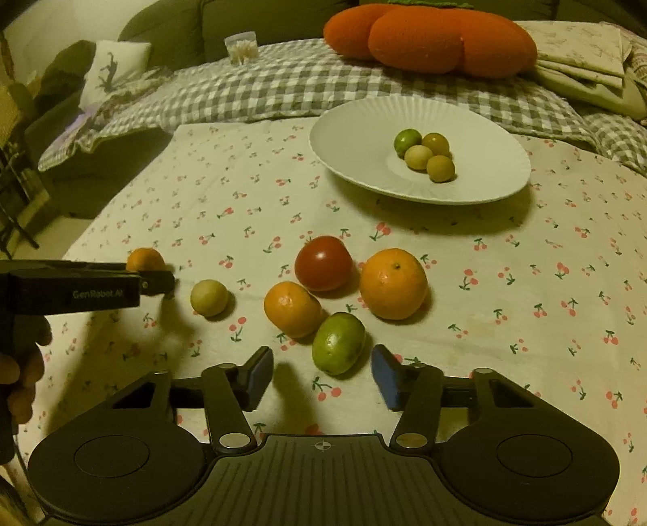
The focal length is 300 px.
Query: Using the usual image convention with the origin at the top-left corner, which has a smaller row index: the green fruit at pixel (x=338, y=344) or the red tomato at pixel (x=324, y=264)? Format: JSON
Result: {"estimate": "the red tomato"}
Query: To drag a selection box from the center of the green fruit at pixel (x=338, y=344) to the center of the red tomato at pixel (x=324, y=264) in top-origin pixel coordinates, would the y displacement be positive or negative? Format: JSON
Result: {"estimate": "negative"}
